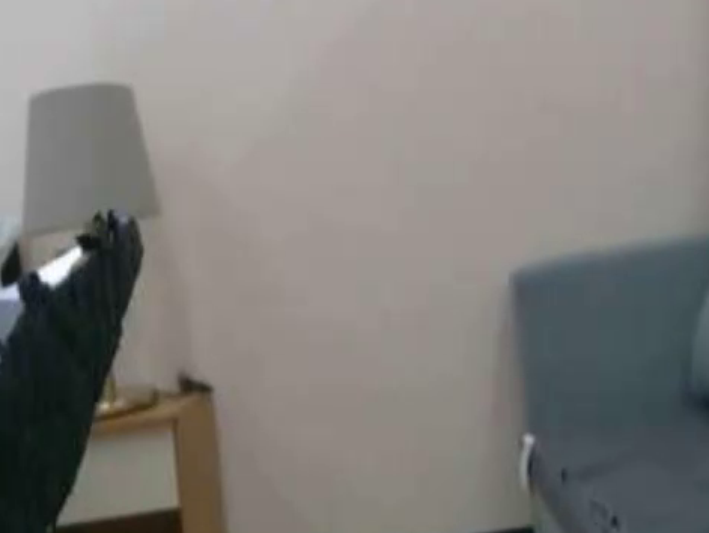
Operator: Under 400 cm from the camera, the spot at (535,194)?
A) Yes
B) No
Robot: A
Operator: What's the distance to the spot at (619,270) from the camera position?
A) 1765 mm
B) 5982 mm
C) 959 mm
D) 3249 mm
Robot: A
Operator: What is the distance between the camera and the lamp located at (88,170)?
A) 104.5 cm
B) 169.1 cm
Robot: B
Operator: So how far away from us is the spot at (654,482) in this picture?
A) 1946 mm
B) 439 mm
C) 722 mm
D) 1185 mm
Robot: D
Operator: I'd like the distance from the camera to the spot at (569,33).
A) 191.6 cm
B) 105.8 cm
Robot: A
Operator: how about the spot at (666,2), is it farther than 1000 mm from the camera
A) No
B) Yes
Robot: B
